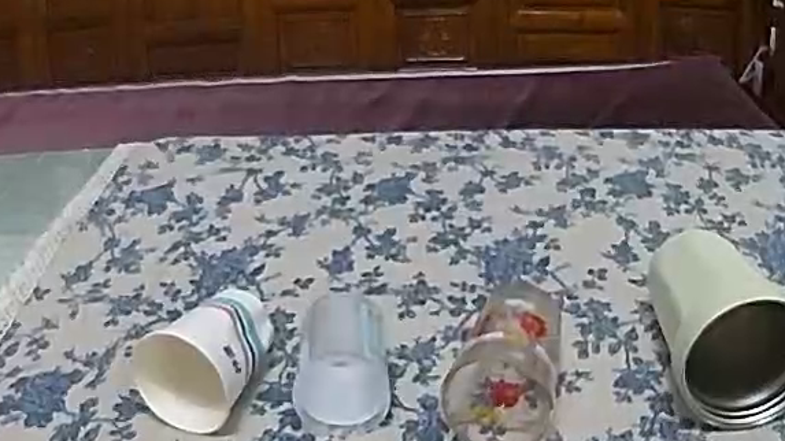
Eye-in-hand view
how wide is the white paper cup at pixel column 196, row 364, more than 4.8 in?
No.
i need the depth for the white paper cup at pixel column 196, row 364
The camera is 18.8 in from the white paper cup at pixel column 196, row 364.
